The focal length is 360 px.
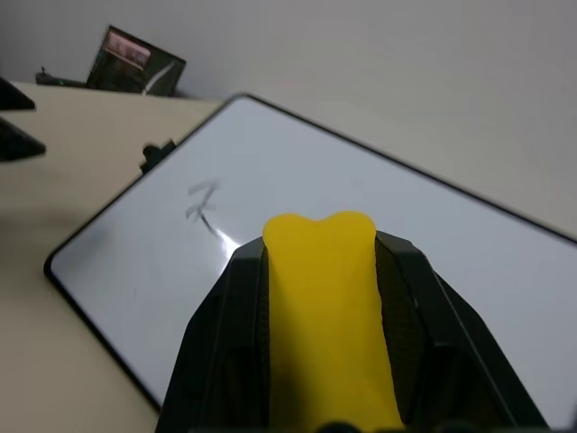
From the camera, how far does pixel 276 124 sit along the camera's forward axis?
26.1 cm

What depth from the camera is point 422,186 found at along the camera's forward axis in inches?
8.42

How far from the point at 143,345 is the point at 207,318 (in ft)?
0.46

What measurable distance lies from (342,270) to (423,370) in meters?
0.03

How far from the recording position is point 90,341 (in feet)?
0.67

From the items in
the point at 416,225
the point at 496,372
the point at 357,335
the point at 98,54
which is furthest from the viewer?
the point at 98,54

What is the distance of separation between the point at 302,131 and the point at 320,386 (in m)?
0.20

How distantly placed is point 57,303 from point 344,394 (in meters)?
0.21

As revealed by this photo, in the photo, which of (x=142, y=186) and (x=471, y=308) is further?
(x=142, y=186)

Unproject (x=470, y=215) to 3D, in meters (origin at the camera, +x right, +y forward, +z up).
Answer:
(0.105, 0.199, 0.001)

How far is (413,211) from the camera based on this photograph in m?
0.20

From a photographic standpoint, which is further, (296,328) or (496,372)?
(296,328)

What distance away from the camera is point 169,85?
2.474 ft

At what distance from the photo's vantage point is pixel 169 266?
20.9 cm

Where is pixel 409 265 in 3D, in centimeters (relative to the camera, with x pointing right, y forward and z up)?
(2.7, 7.7, -1.1)

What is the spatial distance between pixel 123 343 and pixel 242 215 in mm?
96

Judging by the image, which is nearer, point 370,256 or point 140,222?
point 370,256

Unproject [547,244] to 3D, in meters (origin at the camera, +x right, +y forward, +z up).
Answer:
(0.137, 0.183, -0.015)

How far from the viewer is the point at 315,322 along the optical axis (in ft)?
0.29

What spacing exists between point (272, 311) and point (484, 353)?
0.05 meters

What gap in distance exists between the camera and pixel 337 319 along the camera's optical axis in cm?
8.7

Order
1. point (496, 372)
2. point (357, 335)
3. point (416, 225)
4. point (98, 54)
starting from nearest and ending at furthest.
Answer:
point (496, 372) → point (357, 335) → point (416, 225) → point (98, 54)

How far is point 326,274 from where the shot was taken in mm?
91
